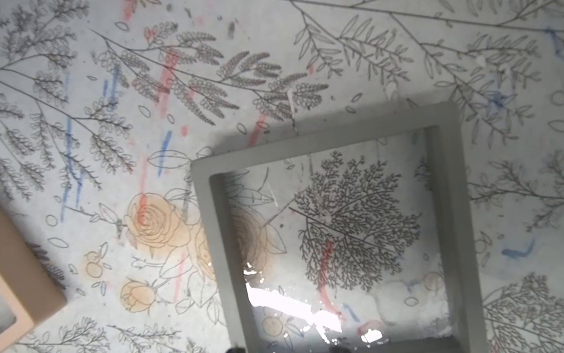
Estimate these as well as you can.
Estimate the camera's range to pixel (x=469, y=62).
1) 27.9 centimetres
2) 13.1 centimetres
2)
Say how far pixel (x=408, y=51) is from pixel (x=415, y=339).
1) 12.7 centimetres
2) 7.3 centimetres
1)
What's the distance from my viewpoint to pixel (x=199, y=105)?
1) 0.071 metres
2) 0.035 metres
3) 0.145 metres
3)
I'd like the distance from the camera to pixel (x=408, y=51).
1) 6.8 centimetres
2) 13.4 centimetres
2)
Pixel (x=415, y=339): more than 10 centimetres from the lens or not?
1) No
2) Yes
2)
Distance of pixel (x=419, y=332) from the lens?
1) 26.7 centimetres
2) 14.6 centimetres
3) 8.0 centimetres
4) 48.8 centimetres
2)
